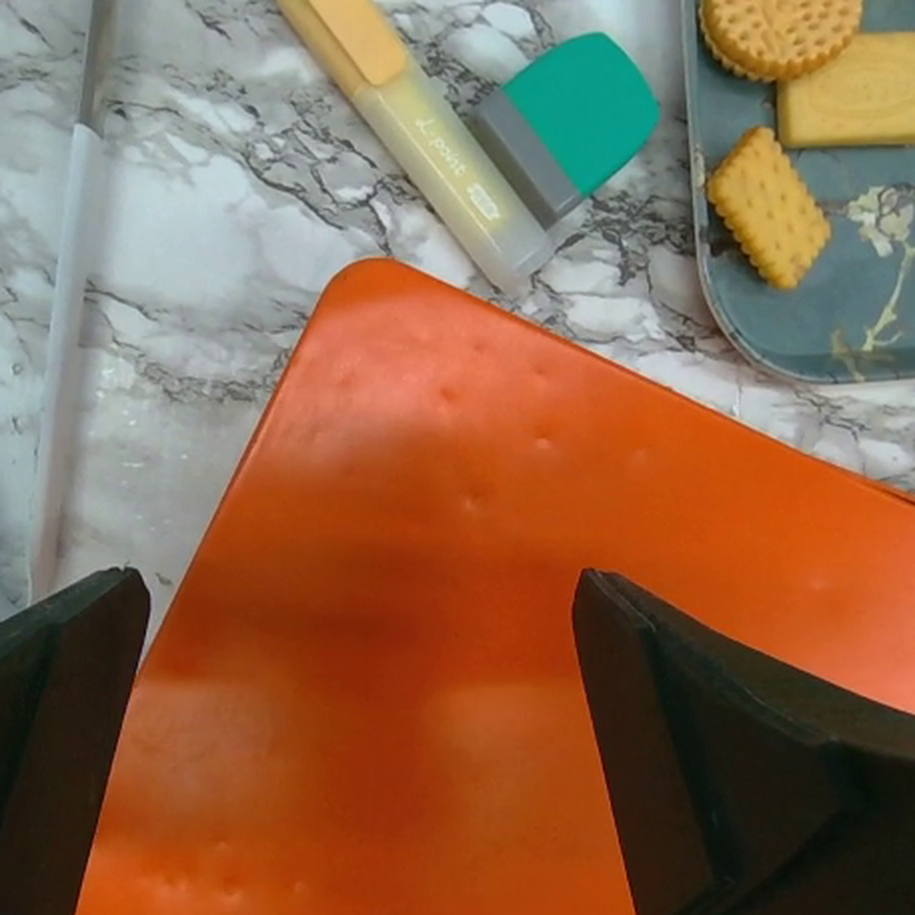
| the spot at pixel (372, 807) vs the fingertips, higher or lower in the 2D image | lower |
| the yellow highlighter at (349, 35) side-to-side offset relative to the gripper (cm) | left by 0.6 |
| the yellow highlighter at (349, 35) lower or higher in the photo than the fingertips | higher |
